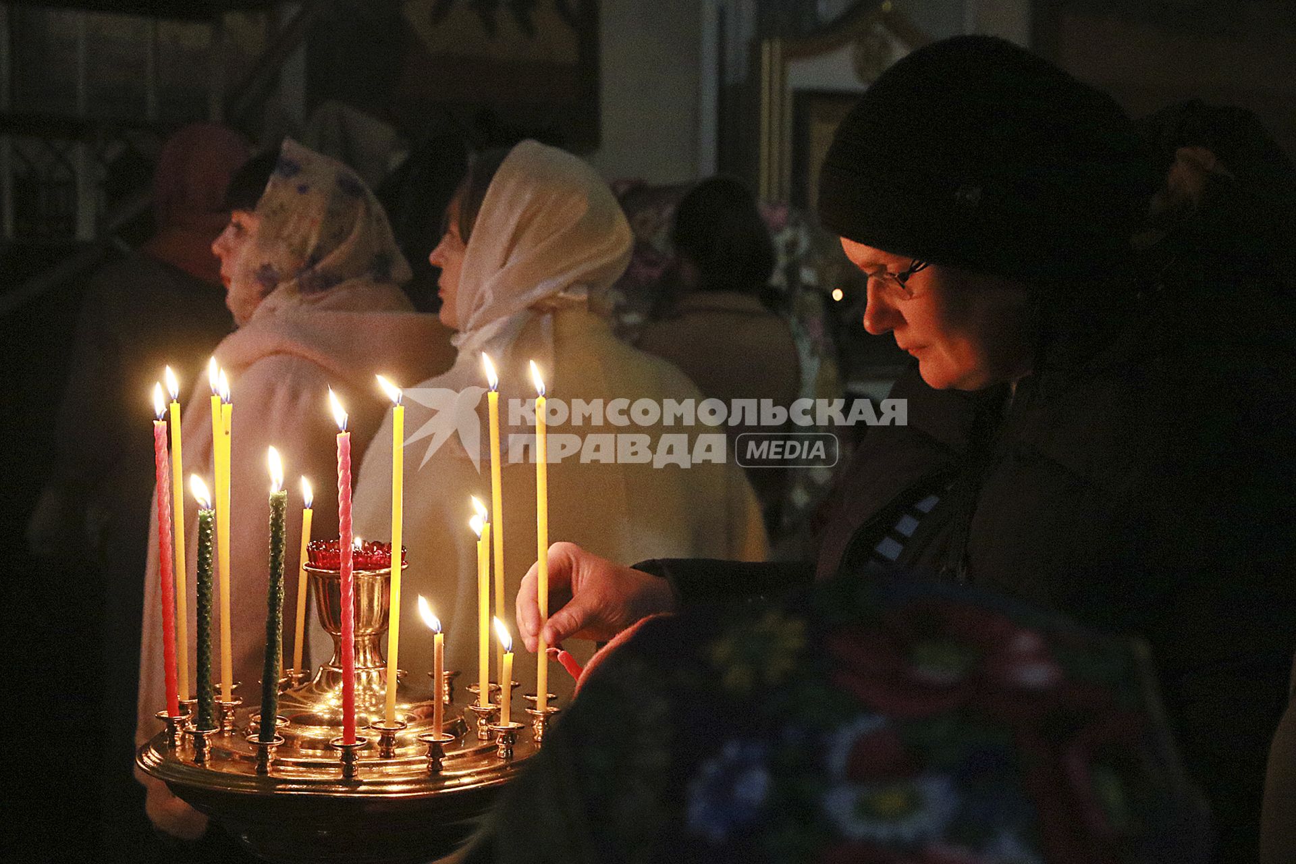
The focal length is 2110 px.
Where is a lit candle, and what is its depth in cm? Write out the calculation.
Pixel: (346, 572)
Edges: (331, 387), (352, 742)
Apparent size = √((352 − 331)² + (742 − 387)²) = 356 px
Actual size ≈ 26.0 cm
Depth = focal length × actual size ÷ apparent size = 2110 × 26.0 ÷ 356 = 154.1 cm
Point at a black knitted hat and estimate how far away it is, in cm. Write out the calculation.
Pixel: (988, 166)
Edges: (832, 143), (1151, 190)
Apparent size = √((1151 − 832)² + (190 − 143)²) = 322 px
Actual size ≈ 24.3 cm
Depth = focal length × actual size ÷ apparent size = 2110 × 24.3 ÷ 322 = 159.2 cm
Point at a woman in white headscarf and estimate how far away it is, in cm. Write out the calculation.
Pixel: (281, 389)
Edges: (167, 829), (343, 166)
Apparent size = √((343 − 167)² + (829 − 166)²) = 686 px
Actual size ≈ 88.2 cm
Depth = focal length × actual size ÷ apparent size = 2110 × 88.2 ÷ 686 = 271.3 cm
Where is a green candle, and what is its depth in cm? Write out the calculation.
Pixel: (275, 600)
Edges: (267, 742), (277, 452)
Apparent size = √((277 − 267)² + (742 − 452)²) = 290 px
Actual size ≈ 21.0 cm
Depth = focal length × actual size ÷ apparent size = 2110 × 21.0 ÷ 290 = 152.8 cm
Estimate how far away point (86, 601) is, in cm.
353.9
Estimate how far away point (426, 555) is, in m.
2.390
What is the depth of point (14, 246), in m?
3.730
